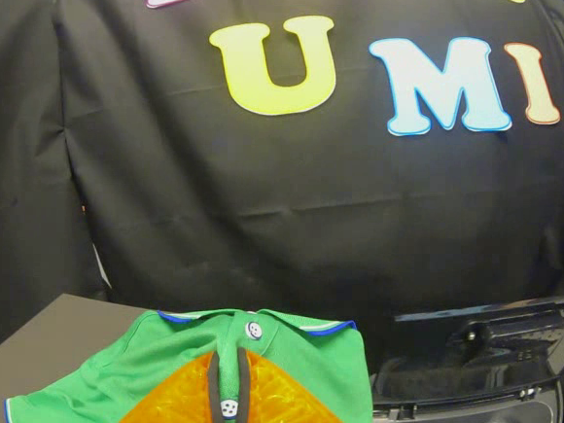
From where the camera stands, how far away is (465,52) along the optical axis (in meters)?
0.648

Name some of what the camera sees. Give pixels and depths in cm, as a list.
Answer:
- grey board (33, 361): 23.0 cm

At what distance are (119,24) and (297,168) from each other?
718 millimetres

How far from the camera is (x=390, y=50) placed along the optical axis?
70.4 cm

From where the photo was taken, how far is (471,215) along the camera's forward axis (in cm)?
78.4

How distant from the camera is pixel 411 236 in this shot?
2.722 ft

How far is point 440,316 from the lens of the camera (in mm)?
303

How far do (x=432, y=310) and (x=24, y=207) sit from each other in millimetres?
1209

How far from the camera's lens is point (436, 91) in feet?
2.329

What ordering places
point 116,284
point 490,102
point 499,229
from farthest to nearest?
point 116,284
point 499,229
point 490,102

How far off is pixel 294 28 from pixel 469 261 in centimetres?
88.7

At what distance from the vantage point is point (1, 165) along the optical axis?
549 mm

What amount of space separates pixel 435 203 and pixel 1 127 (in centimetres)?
115.5

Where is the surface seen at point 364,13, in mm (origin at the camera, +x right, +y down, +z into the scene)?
(249, -619, 688)

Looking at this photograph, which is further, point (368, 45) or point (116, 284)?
point (116, 284)

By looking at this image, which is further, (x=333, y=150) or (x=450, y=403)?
(x=333, y=150)

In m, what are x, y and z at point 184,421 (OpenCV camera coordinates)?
(-0.027, 0.073, 0.073)

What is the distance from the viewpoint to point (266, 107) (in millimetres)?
796
